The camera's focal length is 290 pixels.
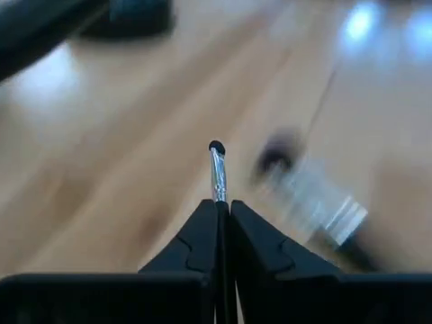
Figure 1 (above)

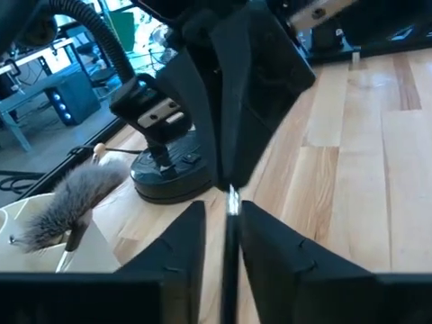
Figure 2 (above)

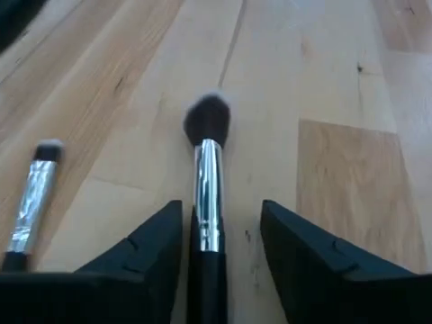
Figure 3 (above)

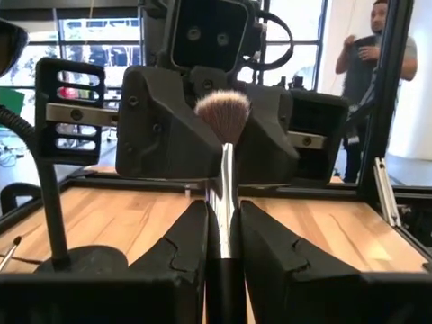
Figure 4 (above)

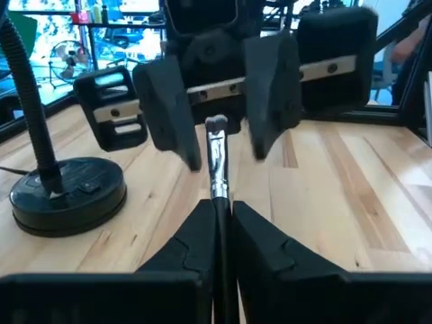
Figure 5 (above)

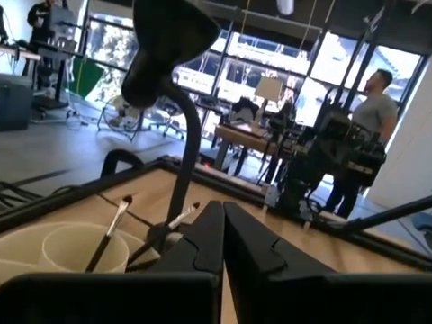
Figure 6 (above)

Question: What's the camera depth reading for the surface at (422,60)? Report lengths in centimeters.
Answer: About 388.4 cm.

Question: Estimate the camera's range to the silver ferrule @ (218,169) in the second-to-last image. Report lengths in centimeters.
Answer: About 11.2 cm.

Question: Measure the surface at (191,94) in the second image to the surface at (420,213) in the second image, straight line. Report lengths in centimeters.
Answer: About 22.4 cm.

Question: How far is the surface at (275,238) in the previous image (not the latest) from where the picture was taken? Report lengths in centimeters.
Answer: About 7.5 cm.

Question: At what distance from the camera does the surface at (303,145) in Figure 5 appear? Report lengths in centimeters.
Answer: About 51.0 cm.

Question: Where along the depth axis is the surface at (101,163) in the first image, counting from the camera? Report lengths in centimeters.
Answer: About 17.4 cm.

